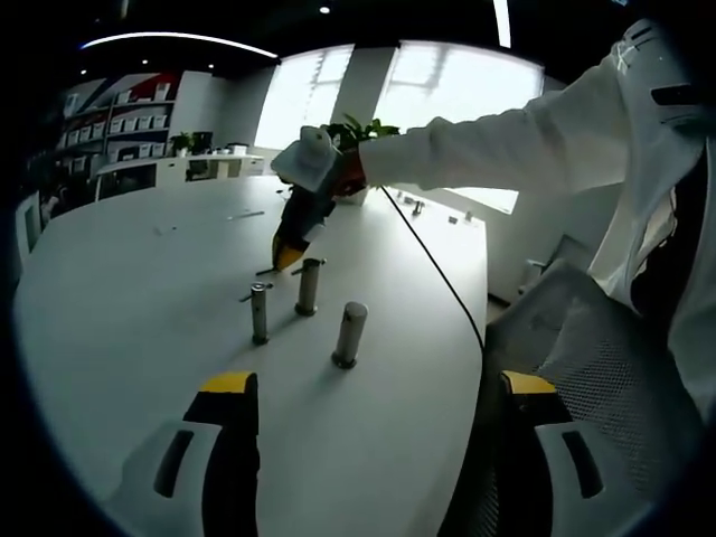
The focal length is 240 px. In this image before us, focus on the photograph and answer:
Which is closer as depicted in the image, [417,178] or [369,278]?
[417,178]

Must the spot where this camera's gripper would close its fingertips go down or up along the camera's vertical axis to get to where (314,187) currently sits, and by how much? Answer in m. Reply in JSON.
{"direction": "up", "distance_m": 0.162}

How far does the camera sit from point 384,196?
4.469 ft

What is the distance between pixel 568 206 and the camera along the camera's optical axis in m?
1.655

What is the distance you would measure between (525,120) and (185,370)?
43.8 centimetres

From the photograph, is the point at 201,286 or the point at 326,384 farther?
the point at 201,286

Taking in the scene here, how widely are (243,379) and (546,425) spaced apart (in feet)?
0.414

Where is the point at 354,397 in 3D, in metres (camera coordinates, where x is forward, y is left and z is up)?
(0.187, 0.017, -0.110)

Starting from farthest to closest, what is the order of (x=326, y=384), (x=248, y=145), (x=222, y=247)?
(x=248, y=145)
(x=222, y=247)
(x=326, y=384)

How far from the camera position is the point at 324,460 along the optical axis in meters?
0.127

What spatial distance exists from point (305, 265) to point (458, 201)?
2316mm

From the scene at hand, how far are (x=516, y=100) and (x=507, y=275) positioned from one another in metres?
1.893

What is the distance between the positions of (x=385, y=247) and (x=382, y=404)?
0.405 metres

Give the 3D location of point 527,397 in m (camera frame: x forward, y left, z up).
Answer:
(0.071, -0.064, -0.051)

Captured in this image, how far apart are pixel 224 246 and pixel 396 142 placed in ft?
1.083

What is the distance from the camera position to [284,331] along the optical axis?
0.235 metres

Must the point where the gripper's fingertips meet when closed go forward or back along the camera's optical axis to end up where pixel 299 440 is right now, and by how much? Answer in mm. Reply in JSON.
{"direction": "forward", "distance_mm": 21}

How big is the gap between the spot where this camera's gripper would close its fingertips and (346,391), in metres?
0.094

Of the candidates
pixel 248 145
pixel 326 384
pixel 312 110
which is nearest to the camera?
pixel 326 384

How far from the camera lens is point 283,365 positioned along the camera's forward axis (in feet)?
0.643

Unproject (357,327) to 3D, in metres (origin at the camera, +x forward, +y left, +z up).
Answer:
(0.197, 0.013, -0.046)

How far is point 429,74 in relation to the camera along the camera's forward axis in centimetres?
188.7

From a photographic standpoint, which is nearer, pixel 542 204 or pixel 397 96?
pixel 542 204

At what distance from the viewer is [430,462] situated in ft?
0.456

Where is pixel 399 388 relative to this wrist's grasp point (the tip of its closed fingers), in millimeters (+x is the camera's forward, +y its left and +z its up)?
(92, -23, -53)

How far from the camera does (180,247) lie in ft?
1.014

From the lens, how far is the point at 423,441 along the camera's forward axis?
0.518 ft
